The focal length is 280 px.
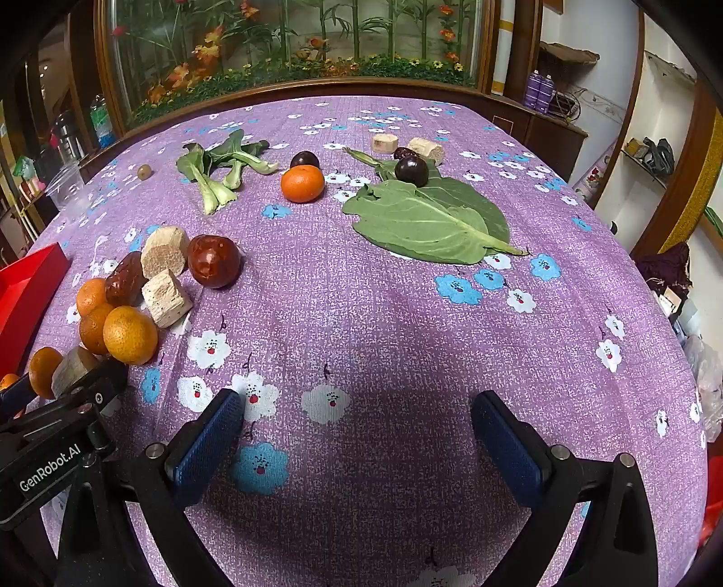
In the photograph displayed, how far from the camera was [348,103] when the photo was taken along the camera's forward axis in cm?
42.3

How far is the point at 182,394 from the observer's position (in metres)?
0.112

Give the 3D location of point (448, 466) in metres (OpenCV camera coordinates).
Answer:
(0.037, 0.063, 0.096)

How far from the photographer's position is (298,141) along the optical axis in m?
0.301

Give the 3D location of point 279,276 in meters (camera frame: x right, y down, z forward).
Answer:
(-0.045, -0.021, 0.157)

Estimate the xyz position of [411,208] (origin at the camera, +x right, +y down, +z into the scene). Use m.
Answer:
(0.038, -0.072, 0.182)

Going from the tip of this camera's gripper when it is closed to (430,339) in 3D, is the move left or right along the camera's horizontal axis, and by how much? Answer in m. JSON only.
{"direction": "right", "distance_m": 0.035}

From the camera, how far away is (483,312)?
0.142 m

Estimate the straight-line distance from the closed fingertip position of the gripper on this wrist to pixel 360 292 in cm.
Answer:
5.1

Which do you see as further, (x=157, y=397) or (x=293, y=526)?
(x=157, y=397)

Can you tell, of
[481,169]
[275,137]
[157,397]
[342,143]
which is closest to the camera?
[157,397]

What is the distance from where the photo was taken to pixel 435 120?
14.83 inches

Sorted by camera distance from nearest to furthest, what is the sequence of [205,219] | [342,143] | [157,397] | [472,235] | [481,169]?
[157,397] < [472,235] < [205,219] < [481,169] < [342,143]

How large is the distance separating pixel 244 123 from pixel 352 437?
515mm

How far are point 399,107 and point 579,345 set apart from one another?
1.667 ft

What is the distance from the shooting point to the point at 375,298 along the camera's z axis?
0.148 m

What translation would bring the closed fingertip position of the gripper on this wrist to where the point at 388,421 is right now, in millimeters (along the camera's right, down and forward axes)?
(12, 10, -20)

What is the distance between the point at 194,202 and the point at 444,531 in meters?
0.294

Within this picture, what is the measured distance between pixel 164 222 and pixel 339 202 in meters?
0.161

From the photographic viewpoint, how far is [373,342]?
0.132 m

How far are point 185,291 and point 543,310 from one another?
0.698 feet

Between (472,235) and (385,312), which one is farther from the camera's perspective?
(472,235)

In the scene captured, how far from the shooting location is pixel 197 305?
0.144m

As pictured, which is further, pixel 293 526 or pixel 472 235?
pixel 472 235

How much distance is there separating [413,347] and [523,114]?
1.409 metres

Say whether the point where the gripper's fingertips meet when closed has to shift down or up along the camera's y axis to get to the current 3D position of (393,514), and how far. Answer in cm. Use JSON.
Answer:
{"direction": "down", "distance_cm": 4.2}

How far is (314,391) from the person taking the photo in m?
0.117
